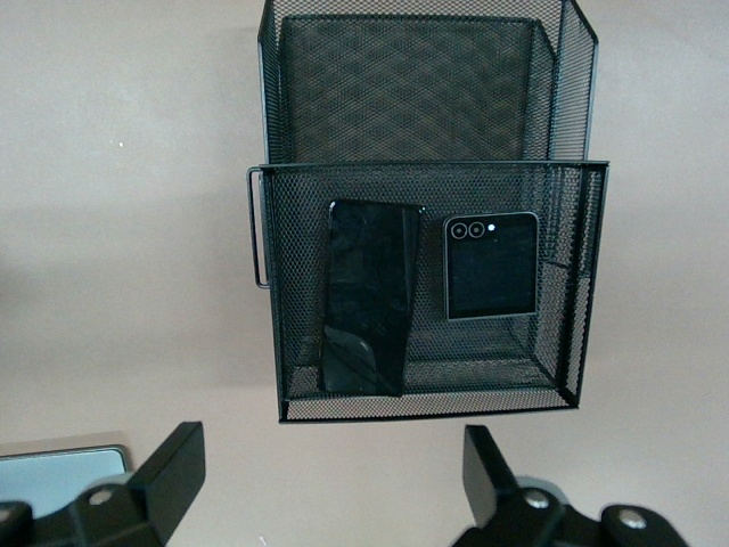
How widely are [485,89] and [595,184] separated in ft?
0.561

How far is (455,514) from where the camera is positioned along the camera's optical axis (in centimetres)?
56.9

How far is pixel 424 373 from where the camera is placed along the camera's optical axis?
41.5 cm

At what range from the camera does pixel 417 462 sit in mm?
545

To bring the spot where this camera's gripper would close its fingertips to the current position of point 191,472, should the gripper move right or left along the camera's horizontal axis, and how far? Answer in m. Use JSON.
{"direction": "left", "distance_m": 0.045}

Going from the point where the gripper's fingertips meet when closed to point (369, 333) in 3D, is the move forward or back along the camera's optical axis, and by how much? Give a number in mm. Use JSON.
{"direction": "forward", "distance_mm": 181}

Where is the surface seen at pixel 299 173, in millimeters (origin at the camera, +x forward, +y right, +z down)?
(323, -50, -74)

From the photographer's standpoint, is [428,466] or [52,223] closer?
[52,223]

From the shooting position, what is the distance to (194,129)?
0.433 meters

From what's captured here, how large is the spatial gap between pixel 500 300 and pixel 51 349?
1.559 ft

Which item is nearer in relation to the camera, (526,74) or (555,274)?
(555,274)

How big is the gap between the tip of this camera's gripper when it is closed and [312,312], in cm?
19.9

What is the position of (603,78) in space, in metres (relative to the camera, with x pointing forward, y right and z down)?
(0.444, 0.240, -0.201)

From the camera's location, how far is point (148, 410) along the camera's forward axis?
506 millimetres

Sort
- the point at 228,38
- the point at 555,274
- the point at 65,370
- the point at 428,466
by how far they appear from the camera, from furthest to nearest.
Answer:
the point at 428,466 > the point at 65,370 > the point at 228,38 > the point at 555,274

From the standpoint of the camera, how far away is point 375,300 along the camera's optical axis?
13.32 inches

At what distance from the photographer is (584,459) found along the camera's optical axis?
55.8 centimetres

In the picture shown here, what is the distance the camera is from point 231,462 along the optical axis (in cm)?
52.9

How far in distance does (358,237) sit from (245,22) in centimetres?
25.2

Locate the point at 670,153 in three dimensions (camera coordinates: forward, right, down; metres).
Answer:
(0.467, 0.324, -0.131)

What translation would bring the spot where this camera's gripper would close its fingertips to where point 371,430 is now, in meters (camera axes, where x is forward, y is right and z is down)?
(0.366, 0.016, 0.127)

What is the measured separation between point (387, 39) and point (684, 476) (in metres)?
0.649

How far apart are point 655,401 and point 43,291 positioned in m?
0.720

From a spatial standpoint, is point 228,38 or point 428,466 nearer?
point 228,38

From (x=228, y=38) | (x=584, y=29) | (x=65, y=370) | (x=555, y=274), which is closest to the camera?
(x=584, y=29)

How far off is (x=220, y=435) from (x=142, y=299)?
0.604 feet

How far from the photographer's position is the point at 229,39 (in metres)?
0.415
